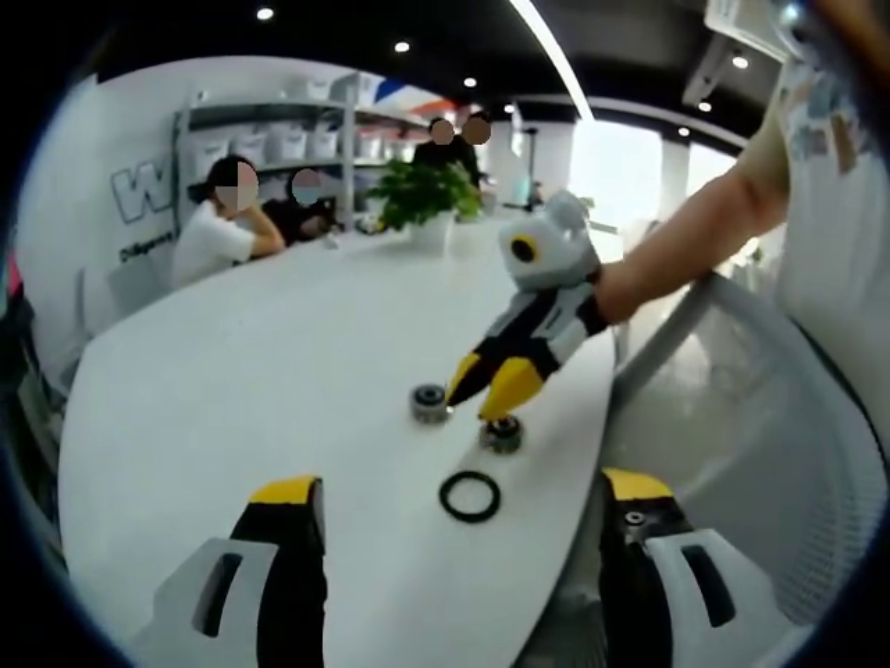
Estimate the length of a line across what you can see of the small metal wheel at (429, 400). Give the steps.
Actual size ≈ 3.9 cm
Edge pixels: (429, 384), (429, 422)
Size in the image = 422 − 384 = 38 px
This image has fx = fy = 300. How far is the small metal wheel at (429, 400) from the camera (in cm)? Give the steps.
Depth = focal length × actual size ÷ size in the image = 300 × 3.9 ÷ 38 = 30.8 cm
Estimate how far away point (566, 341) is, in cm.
20.0
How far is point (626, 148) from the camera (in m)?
3.55
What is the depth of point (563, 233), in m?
0.21
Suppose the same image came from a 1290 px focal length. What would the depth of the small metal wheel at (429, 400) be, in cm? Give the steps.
Depth = focal length × actual size ÷ size in the image = 1290 × 3.9 ÷ 38 = 132.4 cm
